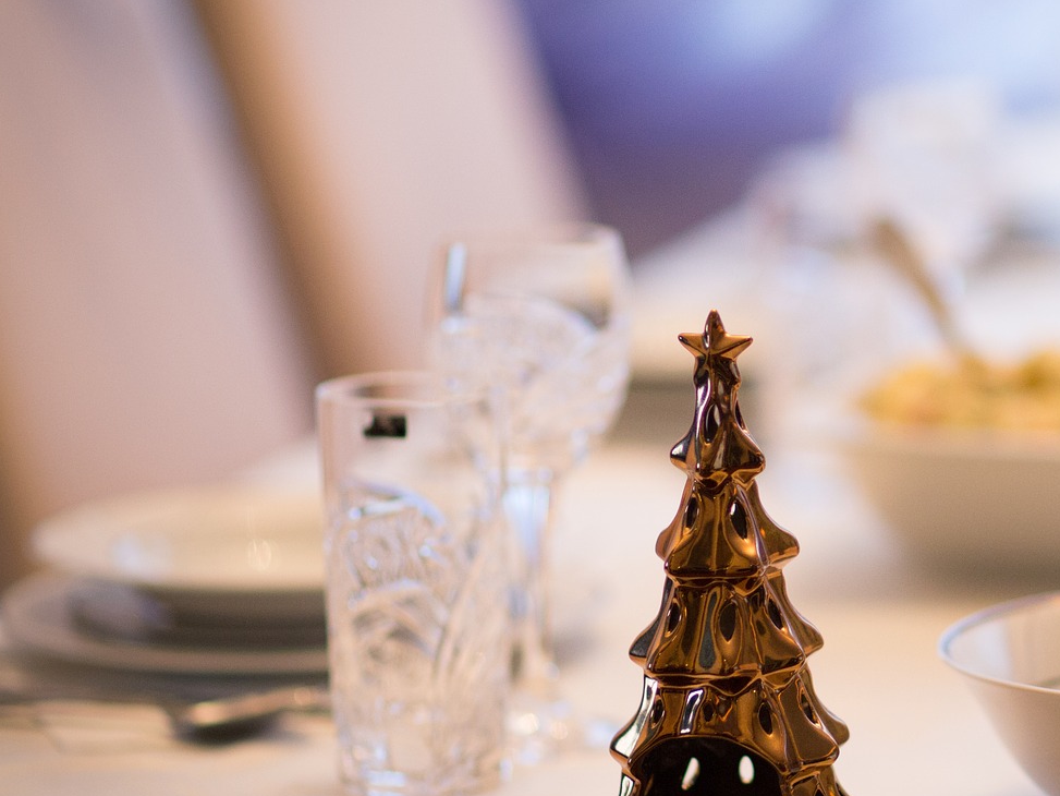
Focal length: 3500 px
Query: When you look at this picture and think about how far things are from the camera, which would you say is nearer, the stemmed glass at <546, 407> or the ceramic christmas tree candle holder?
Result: the ceramic christmas tree candle holder
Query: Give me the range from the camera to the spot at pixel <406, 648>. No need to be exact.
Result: 1.3 m
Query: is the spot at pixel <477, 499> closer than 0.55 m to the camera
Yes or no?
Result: no
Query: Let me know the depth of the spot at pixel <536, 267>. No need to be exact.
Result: 1.4 m
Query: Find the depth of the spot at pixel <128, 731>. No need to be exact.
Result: 1.4 m
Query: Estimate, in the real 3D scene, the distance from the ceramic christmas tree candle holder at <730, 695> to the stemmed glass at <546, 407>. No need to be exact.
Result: 0.2 m
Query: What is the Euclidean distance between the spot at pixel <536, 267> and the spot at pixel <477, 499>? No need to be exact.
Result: 0.1 m
